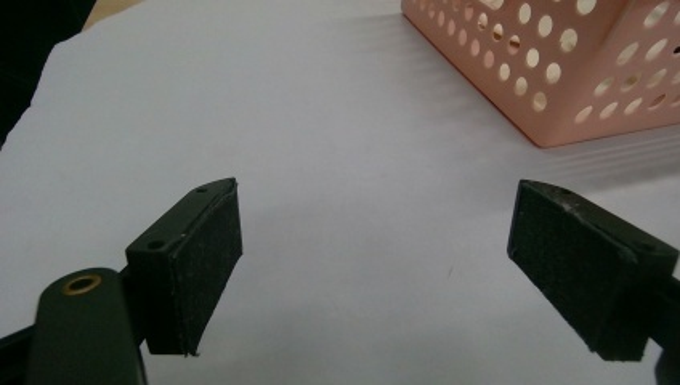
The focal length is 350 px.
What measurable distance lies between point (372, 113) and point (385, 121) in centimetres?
1.2

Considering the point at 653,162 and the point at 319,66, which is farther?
the point at 319,66

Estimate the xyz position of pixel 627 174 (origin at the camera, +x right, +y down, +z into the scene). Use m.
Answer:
(0.157, -0.010, 0.188)

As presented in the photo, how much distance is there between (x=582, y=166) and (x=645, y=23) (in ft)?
0.236

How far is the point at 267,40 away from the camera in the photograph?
0.969ft

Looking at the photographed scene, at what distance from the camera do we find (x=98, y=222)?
16.4 centimetres

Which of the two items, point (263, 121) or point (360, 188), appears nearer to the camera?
point (360, 188)

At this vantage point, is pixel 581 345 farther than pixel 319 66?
No

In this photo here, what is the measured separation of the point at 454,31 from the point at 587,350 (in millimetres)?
217

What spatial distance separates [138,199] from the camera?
0.571 ft

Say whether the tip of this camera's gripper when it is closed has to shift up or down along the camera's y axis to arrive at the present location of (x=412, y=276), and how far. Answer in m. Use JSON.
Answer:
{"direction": "down", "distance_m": 0.033}

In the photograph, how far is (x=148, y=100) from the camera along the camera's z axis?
23.3 centimetres

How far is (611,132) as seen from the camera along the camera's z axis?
0.668ft

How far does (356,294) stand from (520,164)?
12.1cm

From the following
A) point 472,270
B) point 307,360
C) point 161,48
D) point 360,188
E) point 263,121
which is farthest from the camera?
point 161,48

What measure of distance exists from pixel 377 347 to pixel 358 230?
53 millimetres

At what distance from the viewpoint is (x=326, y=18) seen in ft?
1.076

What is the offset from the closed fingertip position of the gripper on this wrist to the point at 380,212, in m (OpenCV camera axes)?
(0.010, 0.008, 0.057)

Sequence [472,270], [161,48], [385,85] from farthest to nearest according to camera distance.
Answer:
1. [161,48]
2. [385,85]
3. [472,270]

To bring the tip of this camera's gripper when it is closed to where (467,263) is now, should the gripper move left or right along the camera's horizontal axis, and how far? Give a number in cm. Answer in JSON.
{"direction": "right", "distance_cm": 4.5}

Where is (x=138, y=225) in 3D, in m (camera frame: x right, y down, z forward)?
(-0.095, 0.015, 0.163)

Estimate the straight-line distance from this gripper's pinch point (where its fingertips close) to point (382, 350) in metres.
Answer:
0.057

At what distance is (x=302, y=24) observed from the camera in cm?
31.8

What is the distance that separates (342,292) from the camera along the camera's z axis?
0.462ft

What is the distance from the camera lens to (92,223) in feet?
0.537

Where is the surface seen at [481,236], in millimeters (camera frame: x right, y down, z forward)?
(65, 20, 160)

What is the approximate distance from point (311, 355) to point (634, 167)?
19.9cm
